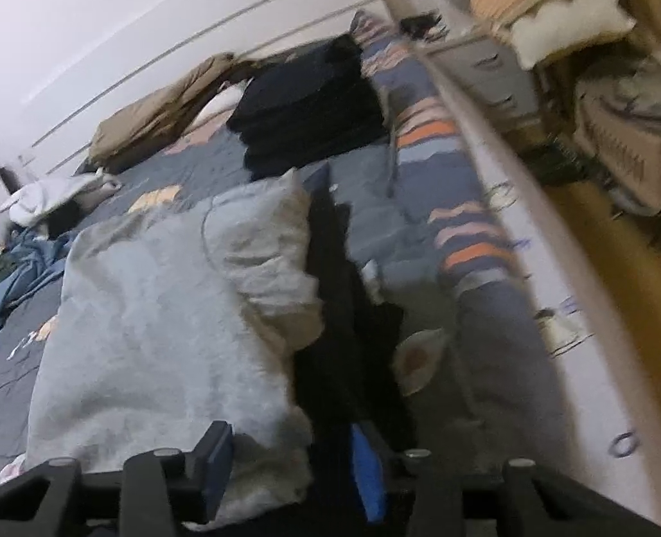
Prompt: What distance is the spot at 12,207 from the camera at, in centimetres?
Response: About 127.9 centimetres.

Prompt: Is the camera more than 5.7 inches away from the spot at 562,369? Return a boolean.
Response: True

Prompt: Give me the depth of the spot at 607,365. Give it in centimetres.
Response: About 31.8 centimetres.

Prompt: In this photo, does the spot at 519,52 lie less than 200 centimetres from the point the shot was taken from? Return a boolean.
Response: True

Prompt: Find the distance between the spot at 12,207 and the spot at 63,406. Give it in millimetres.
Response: About 1381 millimetres.

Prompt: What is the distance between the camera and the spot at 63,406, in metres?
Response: About 0.236 metres.

